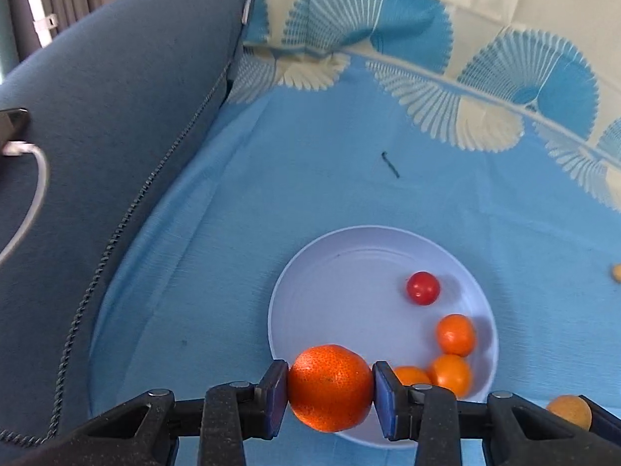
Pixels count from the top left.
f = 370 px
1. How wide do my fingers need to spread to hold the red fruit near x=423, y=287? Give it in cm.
I'd estimate 3.1 cm.
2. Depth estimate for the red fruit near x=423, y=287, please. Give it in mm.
I'd say 312 mm.
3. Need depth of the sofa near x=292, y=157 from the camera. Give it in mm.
Looks like 394 mm.
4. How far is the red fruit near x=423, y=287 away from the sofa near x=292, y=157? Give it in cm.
roughly 20.5 cm
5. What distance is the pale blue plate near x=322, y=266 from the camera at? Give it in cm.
31.9 cm or so.
